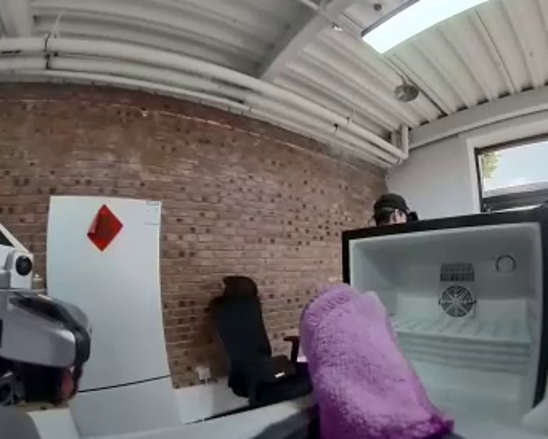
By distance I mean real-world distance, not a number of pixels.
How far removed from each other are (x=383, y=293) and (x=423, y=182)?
2.55 metres

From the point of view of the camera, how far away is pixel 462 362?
15.20 inches

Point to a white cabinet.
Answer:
[103,309]

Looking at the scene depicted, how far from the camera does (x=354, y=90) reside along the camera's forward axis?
2252mm

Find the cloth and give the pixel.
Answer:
[360, 380]

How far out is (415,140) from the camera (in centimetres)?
262.7

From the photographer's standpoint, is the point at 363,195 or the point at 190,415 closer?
the point at 190,415

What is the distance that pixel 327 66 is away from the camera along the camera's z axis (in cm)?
198.9

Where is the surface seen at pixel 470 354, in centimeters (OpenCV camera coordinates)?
(43.3, 29.8, 37.5)

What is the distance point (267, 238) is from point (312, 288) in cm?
60.1

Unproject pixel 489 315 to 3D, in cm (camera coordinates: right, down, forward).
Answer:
(45.3, 19.2, 35.8)

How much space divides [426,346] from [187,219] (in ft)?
5.38

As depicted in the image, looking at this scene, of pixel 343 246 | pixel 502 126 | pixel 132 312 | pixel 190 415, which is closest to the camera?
pixel 343 246

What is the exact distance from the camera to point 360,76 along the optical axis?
2048 millimetres

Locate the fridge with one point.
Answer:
[465,325]

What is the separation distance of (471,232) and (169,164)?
1840mm

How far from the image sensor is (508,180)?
1868 mm

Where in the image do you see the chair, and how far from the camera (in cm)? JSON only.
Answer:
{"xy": [243, 341], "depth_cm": 145.4}

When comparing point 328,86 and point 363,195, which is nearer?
point 328,86

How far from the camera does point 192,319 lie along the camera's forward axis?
1.62 meters

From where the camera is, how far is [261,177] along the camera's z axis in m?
2.11

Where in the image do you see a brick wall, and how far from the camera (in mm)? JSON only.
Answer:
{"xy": [241, 196], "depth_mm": 1987}
